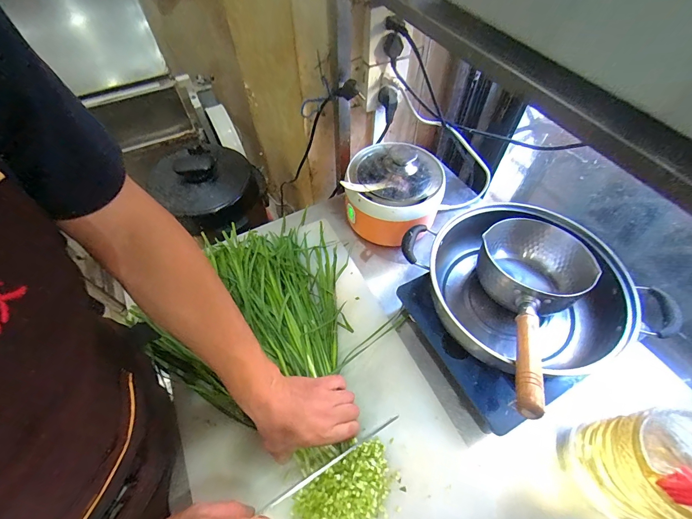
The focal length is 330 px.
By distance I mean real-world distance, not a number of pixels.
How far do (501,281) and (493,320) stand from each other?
8.1 centimetres

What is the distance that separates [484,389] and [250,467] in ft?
1.137

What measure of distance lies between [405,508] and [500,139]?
22.48 inches

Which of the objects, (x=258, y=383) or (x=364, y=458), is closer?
(x=258, y=383)

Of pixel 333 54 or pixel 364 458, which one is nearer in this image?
pixel 364 458

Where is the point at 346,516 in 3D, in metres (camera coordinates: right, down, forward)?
(0.000, 0.318, 0.407)

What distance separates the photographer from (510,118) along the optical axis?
0.617 meters

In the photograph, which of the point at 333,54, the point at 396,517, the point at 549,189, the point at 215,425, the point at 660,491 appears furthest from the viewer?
the point at 549,189

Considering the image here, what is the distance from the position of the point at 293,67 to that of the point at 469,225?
40.0 centimetres

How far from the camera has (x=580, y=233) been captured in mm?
507

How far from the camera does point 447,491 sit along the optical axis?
0.433m

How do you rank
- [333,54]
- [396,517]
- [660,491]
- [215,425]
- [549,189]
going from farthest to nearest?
[549,189]
[333,54]
[215,425]
[396,517]
[660,491]

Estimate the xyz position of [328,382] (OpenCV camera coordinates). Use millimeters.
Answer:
(-24, 169, 449)

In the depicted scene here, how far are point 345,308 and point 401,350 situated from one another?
0.120 meters

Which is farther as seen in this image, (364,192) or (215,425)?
(364,192)

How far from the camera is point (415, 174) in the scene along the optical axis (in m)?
0.592

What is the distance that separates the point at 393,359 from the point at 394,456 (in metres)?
0.136

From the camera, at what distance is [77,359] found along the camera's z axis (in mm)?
271

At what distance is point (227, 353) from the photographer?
14.10 inches

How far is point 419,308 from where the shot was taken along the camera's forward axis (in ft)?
1.755

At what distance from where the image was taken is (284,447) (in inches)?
15.85

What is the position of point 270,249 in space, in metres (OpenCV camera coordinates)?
(-0.145, -0.019, 0.632)

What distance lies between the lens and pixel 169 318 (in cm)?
34.2
